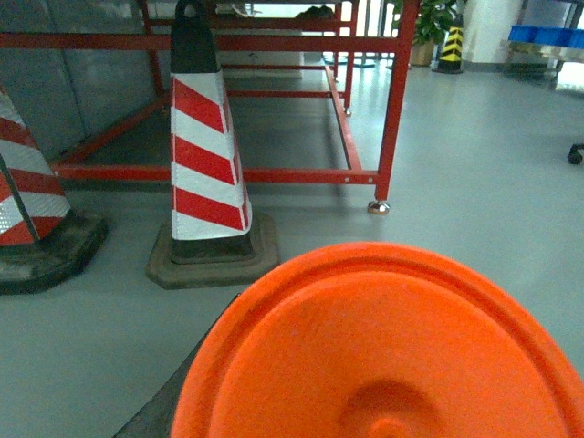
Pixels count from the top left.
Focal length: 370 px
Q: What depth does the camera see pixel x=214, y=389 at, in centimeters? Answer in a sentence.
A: It's 10.8 centimeters away.
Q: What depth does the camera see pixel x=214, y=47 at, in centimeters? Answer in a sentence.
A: It's 82.8 centimeters away.
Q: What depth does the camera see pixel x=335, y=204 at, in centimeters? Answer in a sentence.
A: It's 137.9 centimeters away.
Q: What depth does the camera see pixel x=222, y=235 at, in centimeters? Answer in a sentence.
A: It's 98.6 centimeters away.
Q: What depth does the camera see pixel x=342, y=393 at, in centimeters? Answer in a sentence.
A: It's 11.5 centimeters away.
